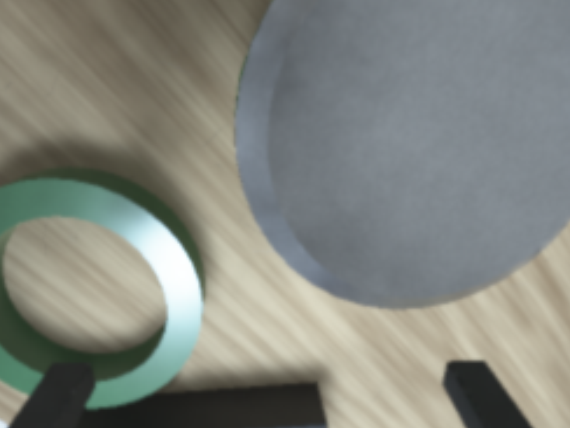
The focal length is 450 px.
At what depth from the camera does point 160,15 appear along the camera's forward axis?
0.584 feet

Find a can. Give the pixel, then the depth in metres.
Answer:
(431, 97), 0.060 metres

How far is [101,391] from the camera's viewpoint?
0.189 metres

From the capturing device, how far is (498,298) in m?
0.223

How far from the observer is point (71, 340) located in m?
0.207

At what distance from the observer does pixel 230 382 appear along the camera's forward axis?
0.728ft

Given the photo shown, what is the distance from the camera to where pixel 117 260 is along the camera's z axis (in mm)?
199
